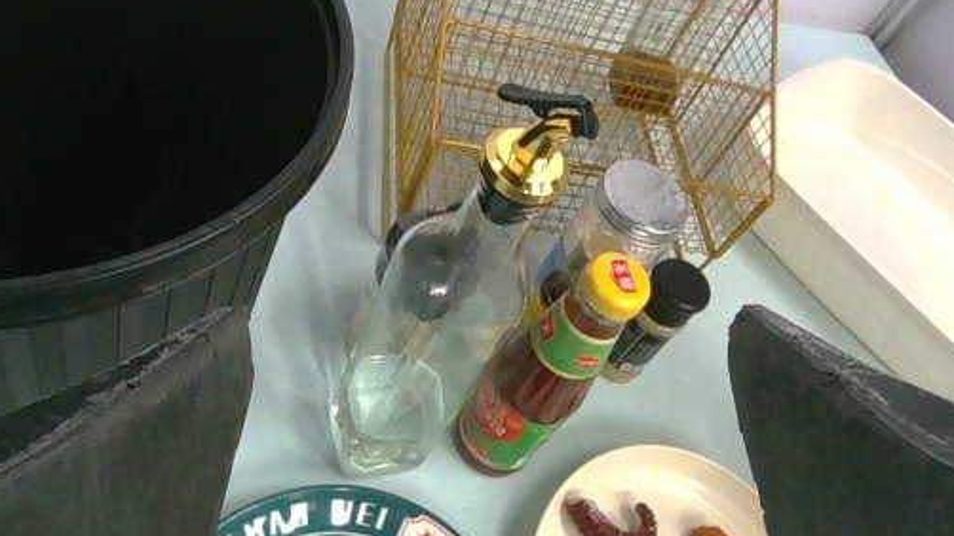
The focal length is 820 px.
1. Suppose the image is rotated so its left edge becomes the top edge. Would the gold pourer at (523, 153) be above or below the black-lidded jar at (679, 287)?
above
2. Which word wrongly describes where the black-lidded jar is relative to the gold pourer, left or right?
left
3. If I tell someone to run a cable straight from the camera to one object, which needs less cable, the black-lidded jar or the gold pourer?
the gold pourer
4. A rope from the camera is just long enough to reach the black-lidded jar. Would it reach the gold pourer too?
yes
